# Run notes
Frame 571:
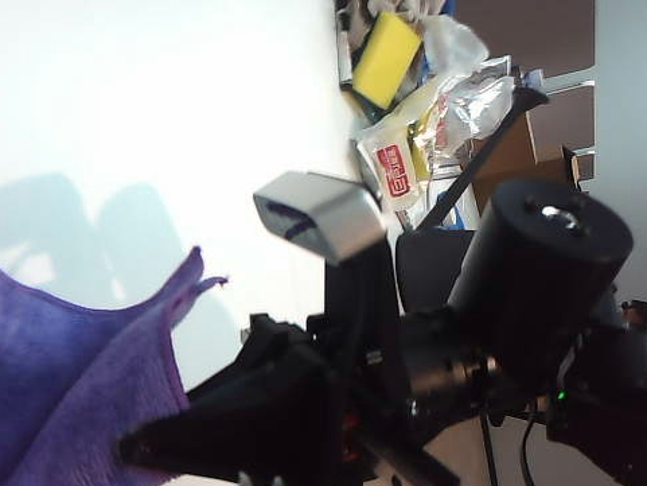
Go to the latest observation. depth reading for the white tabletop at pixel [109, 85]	39.2 centimetres
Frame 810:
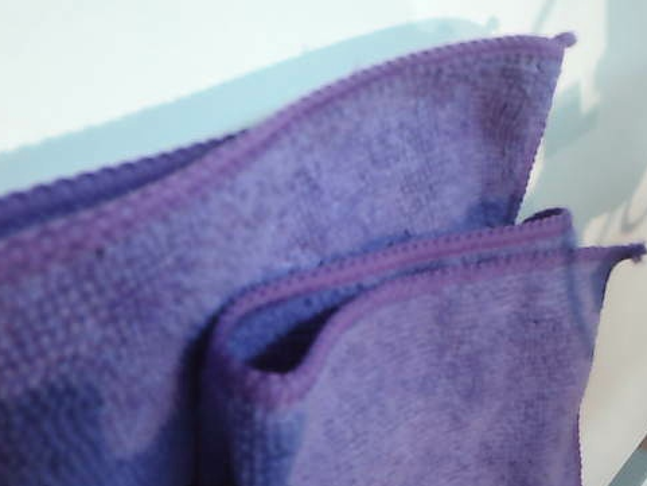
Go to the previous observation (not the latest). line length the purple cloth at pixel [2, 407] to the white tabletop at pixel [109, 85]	21.0 centimetres
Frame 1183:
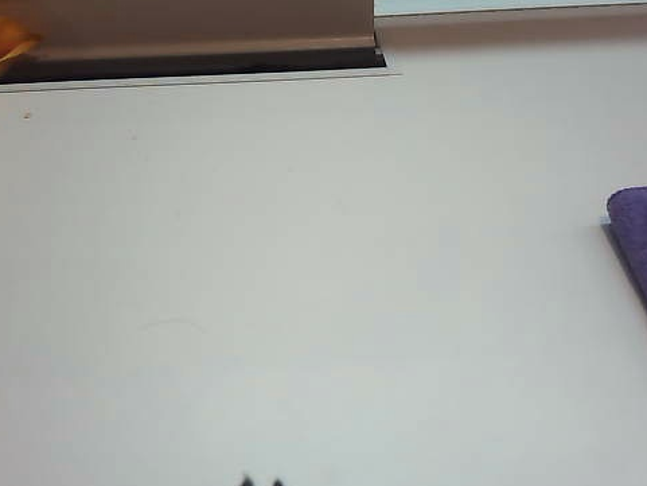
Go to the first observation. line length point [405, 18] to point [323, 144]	25.9 centimetres
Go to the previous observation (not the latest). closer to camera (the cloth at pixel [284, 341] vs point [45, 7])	Point [45, 7]
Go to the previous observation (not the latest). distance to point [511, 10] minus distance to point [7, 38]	8.3 centimetres
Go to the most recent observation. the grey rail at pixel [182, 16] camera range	58.8 centimetres
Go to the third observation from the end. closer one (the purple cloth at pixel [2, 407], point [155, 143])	The purple cloth at pixel [2, 407]
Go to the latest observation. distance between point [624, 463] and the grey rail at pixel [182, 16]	53.0 centimetres
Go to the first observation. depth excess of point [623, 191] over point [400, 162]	276.5 centimetres
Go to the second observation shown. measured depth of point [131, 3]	8.7 centimetres
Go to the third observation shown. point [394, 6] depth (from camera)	65.2 centimetres
